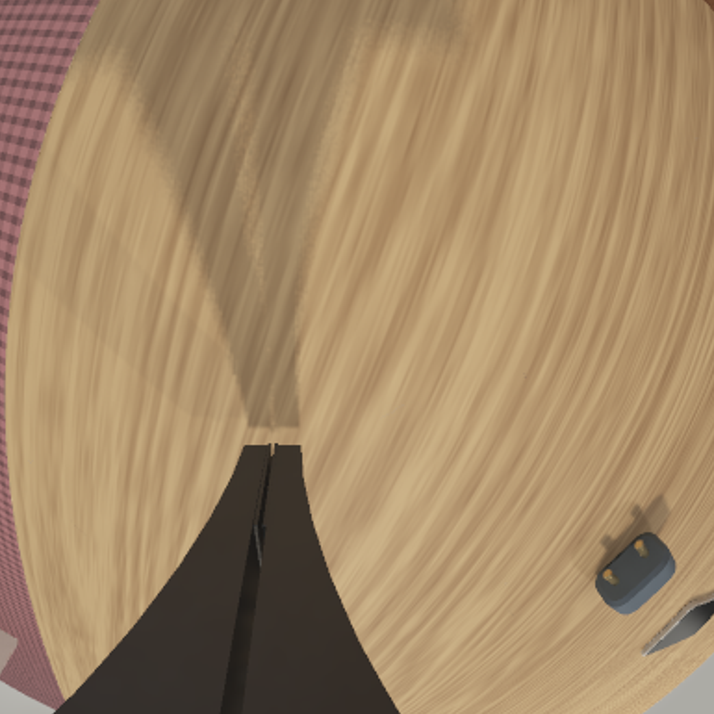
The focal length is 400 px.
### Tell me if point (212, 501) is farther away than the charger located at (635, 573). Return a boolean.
False

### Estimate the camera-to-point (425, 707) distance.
0.19 m

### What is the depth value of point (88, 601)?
0.13 m

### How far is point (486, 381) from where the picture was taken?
0.11 m

